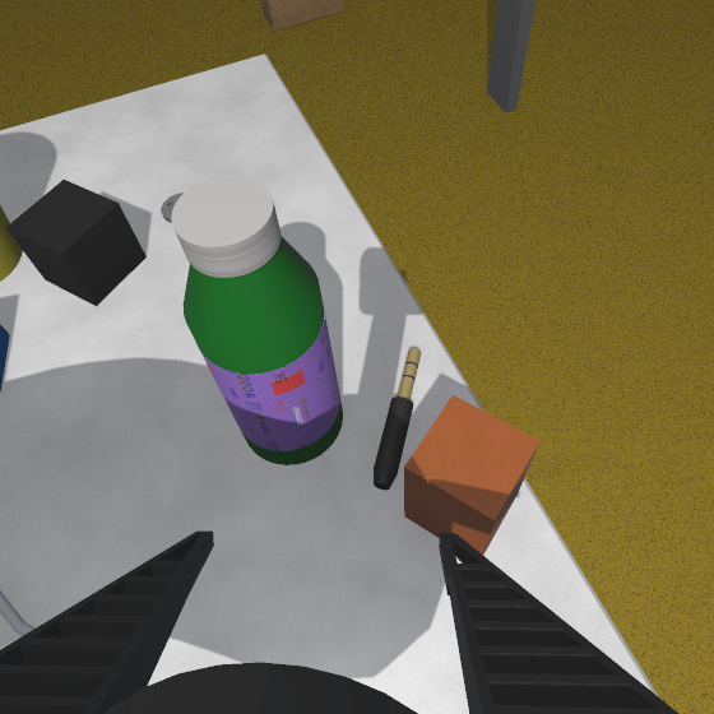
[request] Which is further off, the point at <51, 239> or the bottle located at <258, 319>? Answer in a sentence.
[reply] The point at <51, 239>, it's more distant.
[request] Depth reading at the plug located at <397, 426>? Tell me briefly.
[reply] Close to 26.8 centimetres.
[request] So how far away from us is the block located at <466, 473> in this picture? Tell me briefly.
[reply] Depth: 21.0 centimetres.
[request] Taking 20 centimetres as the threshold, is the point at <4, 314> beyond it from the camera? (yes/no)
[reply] yes
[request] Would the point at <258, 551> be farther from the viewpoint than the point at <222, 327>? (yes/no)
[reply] yes
